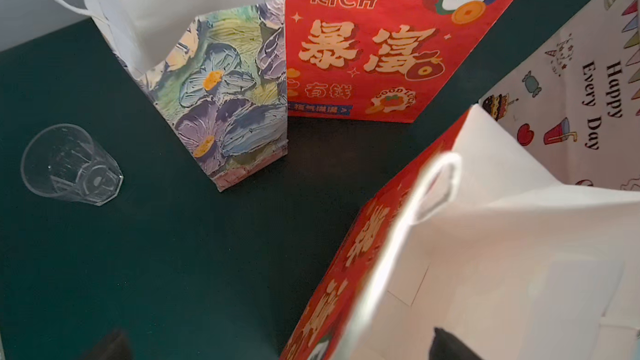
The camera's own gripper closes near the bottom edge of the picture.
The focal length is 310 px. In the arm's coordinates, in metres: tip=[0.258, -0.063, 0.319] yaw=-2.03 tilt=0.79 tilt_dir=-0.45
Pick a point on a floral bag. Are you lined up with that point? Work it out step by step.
Floral bag: at (224, 98)
Going straight down, the gripper lands at: (280, 299)
Gap right in the image ≈ -0.047 m
Gap up in the image ≈ 0.161 m
Image right, in the arm's axes = (cos(yaw), sin(yaw)) = (cos(-2.03), sin(-2.03)) = (-0.443, -0.896)
Image up, in the arm's axes = (-sin(yaw), cos(yaw)) = (0.896, -0.443)
Move = gap right · image right + gap up · image up = -0.047 · (-0.443, -0.896) + 0.161 · (0.896, -0.443) = (0.165, -0.029) m
New position = tip + move = (0.258, -0.063) + (0.165, -0.029) = (0.423, -0.092) m
Length of the move = √(0.165² + (-0.029)²) = 0.168 m
Lined up (within 0.02 m)? 0.168 ≥ 0.02, so no
